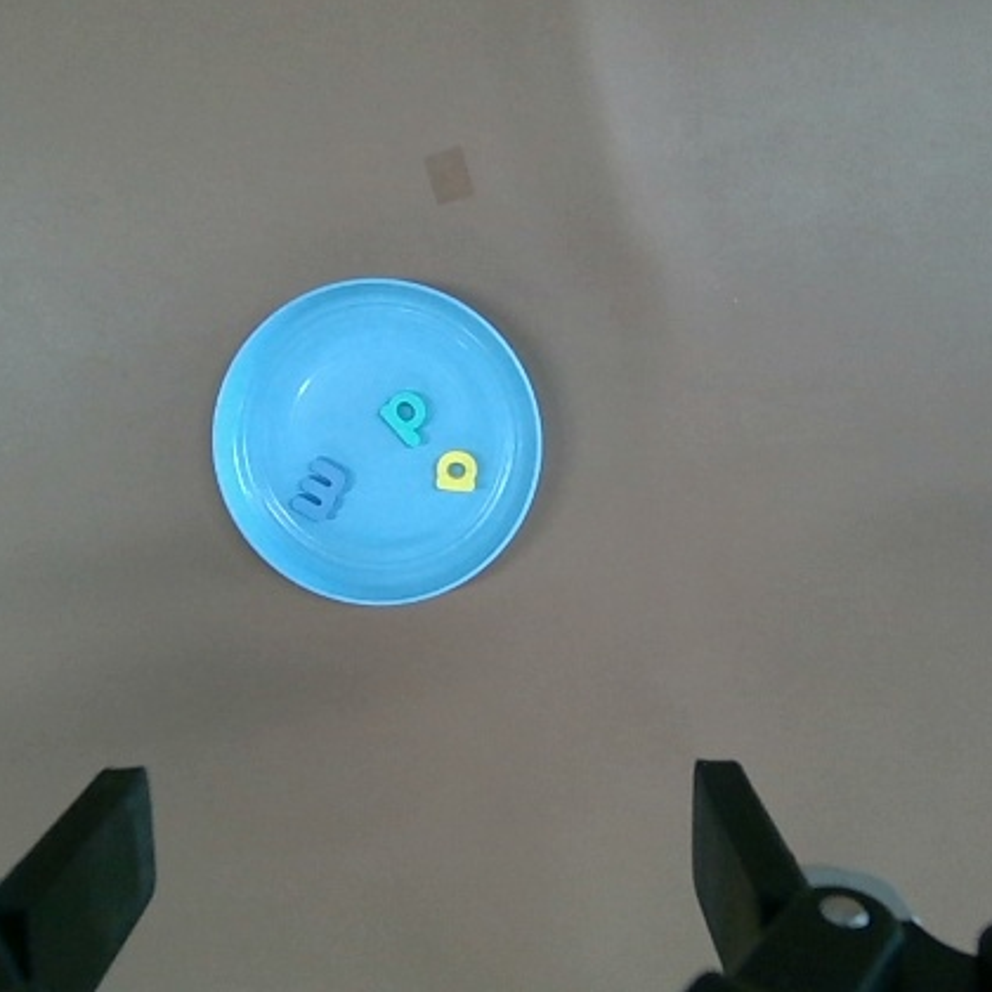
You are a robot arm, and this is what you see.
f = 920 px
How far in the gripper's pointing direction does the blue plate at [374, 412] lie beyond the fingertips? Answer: approximately 40.8 cm
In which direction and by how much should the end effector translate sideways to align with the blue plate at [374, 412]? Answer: left by 5.9 cm
